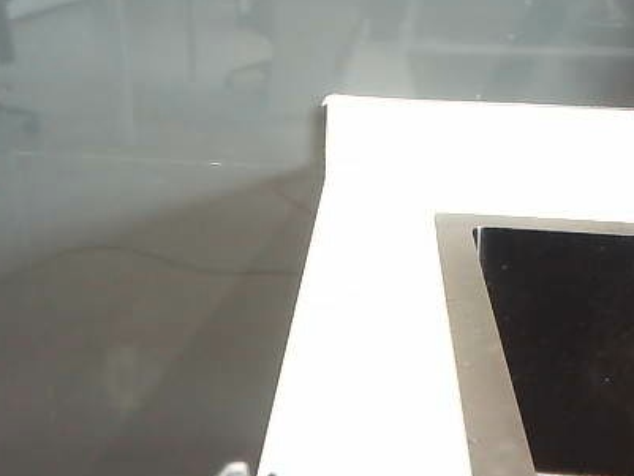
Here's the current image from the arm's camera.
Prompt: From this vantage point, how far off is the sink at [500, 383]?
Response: About 326 mm.

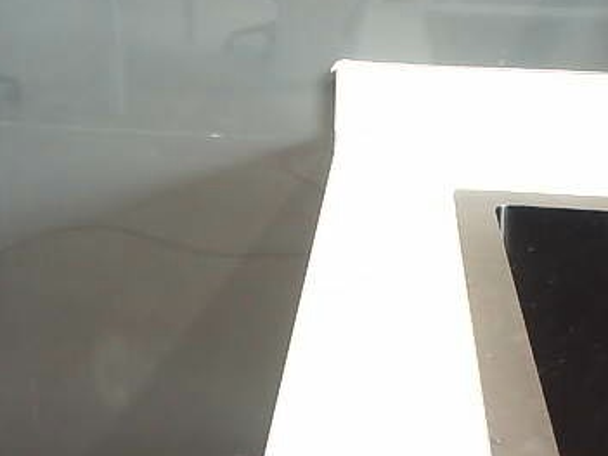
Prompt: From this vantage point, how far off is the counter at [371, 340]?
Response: About 349 mm.

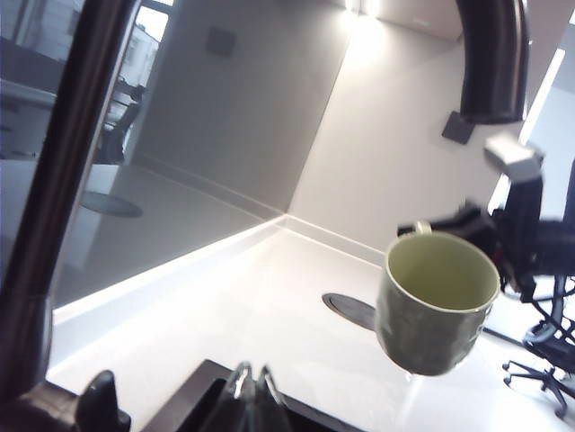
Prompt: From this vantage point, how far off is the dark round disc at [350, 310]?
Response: About 842 mm.

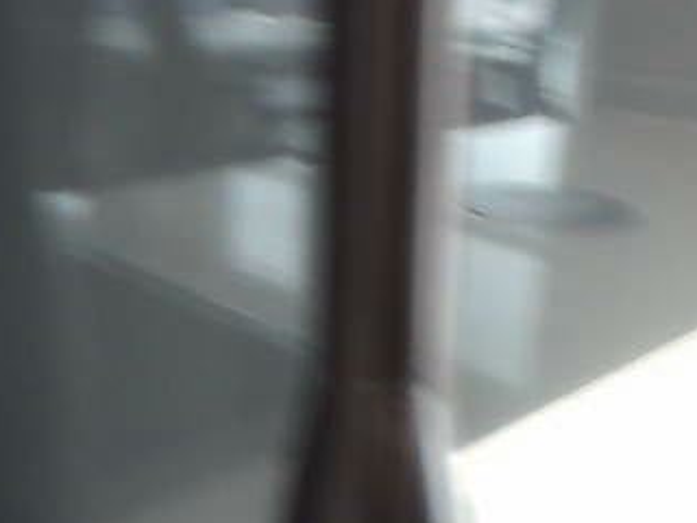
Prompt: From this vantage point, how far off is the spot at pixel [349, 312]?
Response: About 185 mm.

